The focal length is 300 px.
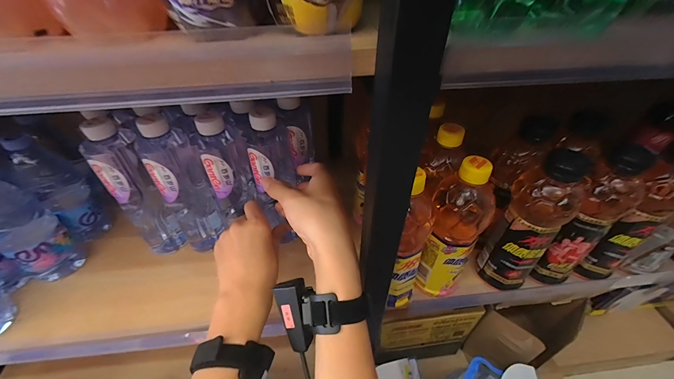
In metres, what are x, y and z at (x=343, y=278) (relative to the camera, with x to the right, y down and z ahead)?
(0.006, 0.084, 0.284)

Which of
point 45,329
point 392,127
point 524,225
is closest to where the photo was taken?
point 392,127

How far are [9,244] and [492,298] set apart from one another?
0.680m

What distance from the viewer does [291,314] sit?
1.029 ft

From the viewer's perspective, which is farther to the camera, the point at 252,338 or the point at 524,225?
the point at 524,225

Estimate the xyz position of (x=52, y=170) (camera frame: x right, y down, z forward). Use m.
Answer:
(-0.422, -0.028, 0.442)

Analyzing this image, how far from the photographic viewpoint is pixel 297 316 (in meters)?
0.312

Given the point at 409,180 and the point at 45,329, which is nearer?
the point at 409,180

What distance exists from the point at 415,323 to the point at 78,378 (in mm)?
694

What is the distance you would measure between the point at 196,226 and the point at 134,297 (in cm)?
13.1

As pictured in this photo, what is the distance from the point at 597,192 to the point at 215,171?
1.503 ft

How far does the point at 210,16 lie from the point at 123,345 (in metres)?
0.429

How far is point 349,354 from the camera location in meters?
0.271

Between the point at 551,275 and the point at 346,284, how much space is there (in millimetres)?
341

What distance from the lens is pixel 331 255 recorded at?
288mm

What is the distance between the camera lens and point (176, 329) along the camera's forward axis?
0.398 meters

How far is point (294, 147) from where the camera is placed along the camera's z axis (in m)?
0.438

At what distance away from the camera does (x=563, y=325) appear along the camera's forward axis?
2.209ft

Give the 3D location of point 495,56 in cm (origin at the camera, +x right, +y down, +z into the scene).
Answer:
(10.5, -8.8, 19.7)

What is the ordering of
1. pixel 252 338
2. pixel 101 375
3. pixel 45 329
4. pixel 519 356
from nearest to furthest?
1. pixel 252 338
2. pixel 45 329
3. pixel 519 356
4. pixel 101 375

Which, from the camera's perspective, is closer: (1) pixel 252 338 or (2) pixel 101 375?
(1) pixel 252 338

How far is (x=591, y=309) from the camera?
2.378ft

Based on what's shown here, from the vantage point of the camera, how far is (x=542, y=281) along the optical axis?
17.53 inches
